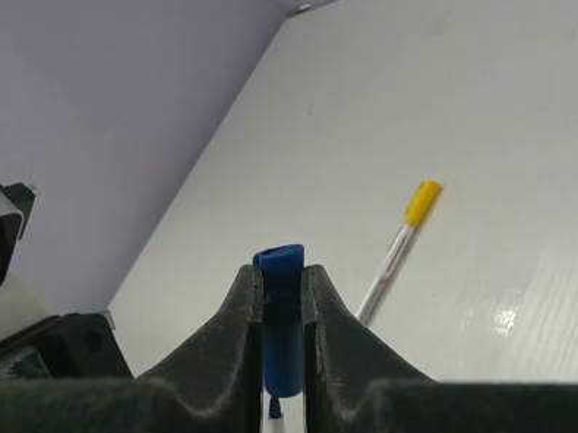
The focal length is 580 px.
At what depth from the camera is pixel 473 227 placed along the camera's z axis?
1.324 ft

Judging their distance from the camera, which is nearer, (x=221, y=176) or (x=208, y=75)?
(x=221, y=176)

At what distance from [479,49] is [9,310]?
17.69 inches

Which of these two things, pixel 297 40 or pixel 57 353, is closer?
pixel 57 353

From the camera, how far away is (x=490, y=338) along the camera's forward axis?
1.131 ft

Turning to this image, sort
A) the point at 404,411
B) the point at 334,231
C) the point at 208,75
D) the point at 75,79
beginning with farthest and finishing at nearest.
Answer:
the point at 208,75 → the point at 75,79 → the point at 334,231 → the point at 404,411

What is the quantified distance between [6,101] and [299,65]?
384mm

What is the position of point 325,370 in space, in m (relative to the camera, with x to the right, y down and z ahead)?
(0.005, 0.022, 0.081)

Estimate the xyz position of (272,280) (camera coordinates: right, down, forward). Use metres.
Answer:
(-0.004, 0.015, 0.135)

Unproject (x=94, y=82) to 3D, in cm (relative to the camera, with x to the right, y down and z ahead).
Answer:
(-26.9, -18.5, 79.3)

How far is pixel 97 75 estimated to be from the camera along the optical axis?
31.30 inches

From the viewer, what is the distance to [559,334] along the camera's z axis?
31.6 centimetres

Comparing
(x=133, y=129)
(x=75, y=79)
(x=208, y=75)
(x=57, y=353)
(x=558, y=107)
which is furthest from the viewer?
(x=208, y=75)

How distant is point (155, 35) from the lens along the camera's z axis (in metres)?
0.839

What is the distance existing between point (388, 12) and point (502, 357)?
0.478m

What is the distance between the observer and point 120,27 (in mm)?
810

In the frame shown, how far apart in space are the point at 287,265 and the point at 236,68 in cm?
82.4

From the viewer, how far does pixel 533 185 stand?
0.387 meters

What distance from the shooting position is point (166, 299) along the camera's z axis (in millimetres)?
678

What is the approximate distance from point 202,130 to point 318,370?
0.834 meters

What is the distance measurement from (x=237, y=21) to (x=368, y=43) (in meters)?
0.315

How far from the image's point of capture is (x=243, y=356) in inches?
3.43

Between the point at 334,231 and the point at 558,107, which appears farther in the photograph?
the point at 334,231
